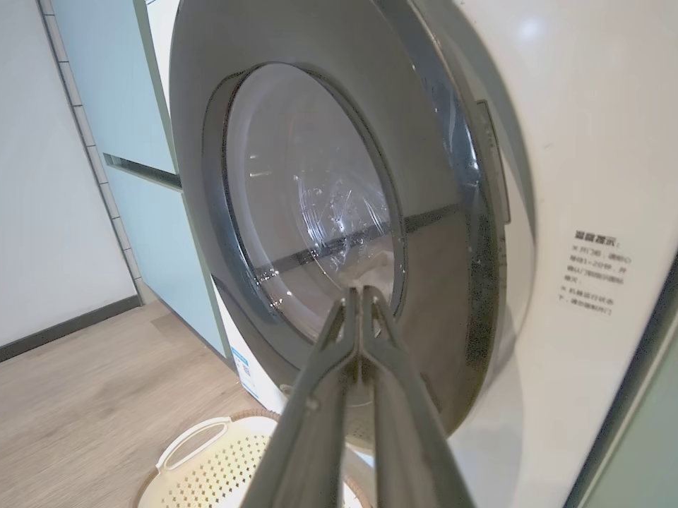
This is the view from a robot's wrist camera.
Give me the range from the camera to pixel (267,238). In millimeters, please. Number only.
467

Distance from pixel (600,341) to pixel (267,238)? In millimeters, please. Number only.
381

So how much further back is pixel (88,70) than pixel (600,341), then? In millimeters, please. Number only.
575

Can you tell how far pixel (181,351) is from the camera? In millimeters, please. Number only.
968

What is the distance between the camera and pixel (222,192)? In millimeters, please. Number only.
457

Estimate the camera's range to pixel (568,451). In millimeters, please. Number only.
224

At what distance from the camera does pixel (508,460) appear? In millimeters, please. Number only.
267

